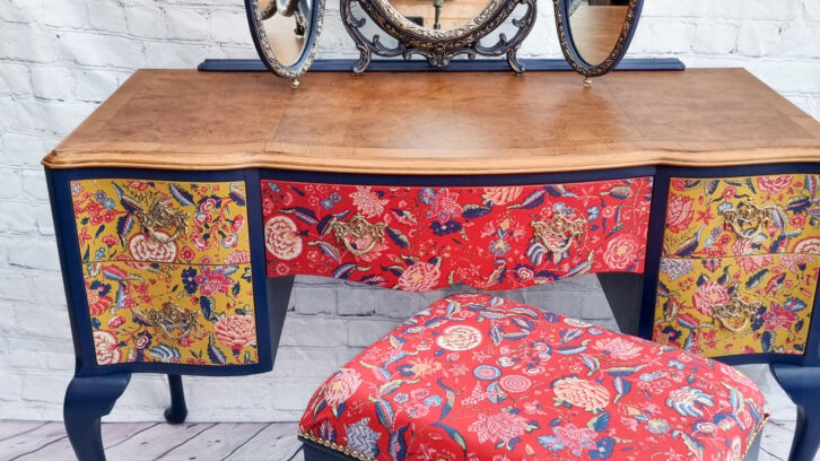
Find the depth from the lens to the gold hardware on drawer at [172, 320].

1.96 m.

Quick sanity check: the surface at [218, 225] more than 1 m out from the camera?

Yes.

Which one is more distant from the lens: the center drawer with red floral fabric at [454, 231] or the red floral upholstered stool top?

The center drawer with red floral fabric.

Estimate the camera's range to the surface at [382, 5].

2.14 m.

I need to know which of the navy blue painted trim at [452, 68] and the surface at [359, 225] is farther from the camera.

The navy blue painted trim at [452, 68].

